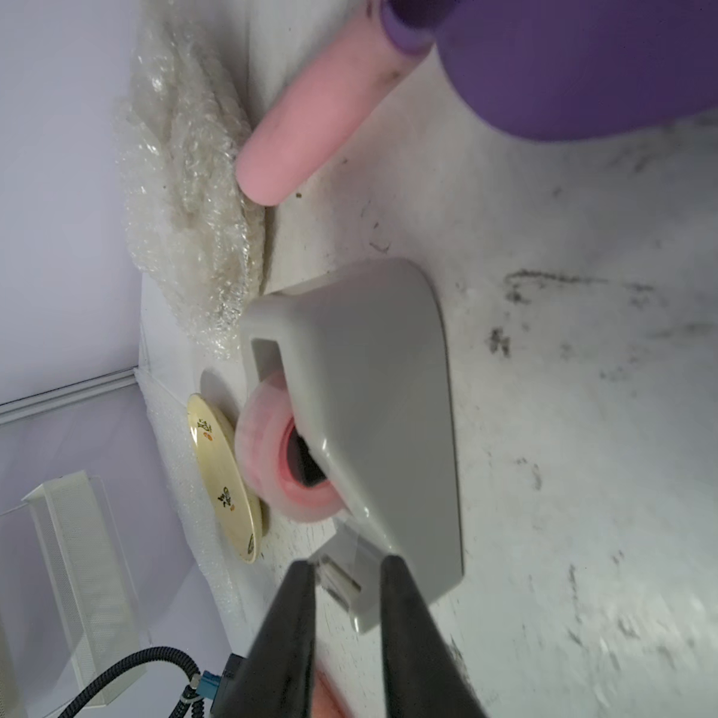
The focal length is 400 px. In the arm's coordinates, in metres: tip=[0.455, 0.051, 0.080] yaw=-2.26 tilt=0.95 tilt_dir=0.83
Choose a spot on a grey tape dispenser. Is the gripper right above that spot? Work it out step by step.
Grey tape dispenser: pixel (372, 404)
Where the gripper would land: (503, 478)
Error right in the image ≈ -0.028 m
Error up in the image ≈ 0.022 m
Image right, in the arm's axes = (cos(yaw), sin(yaw)) = (cos(-2.26), sin(-2.26)) = (-0.636, -0.772)
Image up, in the arm's axes = (-sin(yaw), cos(yaw)) = (0.772, -0.636)
Move = error right · image right + error up · image up = -0.028 · (-0.636, -0.772) + 0.022 · (0.772, -0.636) = (0.035, 0.008) m
New position = tip + move = (0.455, 0.051) + (0.035, 0.008) = (0.490, 0.059) m
Length of the move = √(0.035² + 0.008²) = 0.036 m
Lined up (within 0.02 m)? 0.036 ≥ 0.02, so no
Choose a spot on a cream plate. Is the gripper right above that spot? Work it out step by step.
Cream plate: pixel (225, 478)
Where the gripper would land: (503, 478)
Error right in the image ≈ -0.297 m
Error up in the image ≈ -0.204 m
Image right, in the arm's axes = (cos(yaw), sin(yaw)) = (cos(-2.26), sin(-2.26)) = (-0.636, -0.772)
Image up, in the arm's axes = (-sin(yaw), cos(yaw)) = (0.772, -0.636)
Move = error right · image right + error up · image up = -0.297 · (-0.636, -0.772) + (-0.204) · (0.772, -0.636) = (0.031, 0.359) m
New position = tip + move = (0.455, 0.051) + (0.031, 0.359) = (0.486, 0.410) m
Length of the move = √(0.031² + 0.359²) = 0.360 m
Lined up (within 0.02 m)? 0.360 ≥ 0.02, so no
